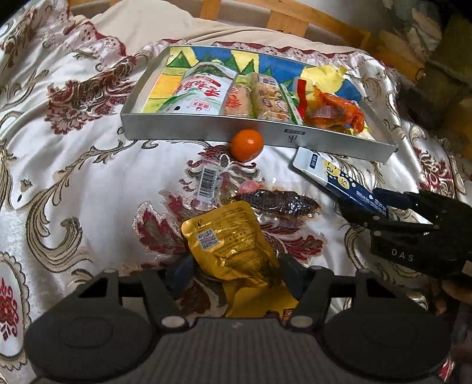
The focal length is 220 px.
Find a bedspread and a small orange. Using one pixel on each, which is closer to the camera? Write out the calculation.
Bedspread: pixel (88, 148), depth ≈ 18.0 cm
Small orange: pixel (246, 145), depth ≈ 20.1 cm
Compare the depths: 18.0 < 20.1
Closer to the camera: bedspread
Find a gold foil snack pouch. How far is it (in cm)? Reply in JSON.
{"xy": [230, 239], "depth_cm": 15.7}
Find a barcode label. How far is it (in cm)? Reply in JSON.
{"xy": [208, 183], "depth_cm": 18.7}
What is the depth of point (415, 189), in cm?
26.1
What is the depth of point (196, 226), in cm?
16.1
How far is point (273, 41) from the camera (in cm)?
41.3
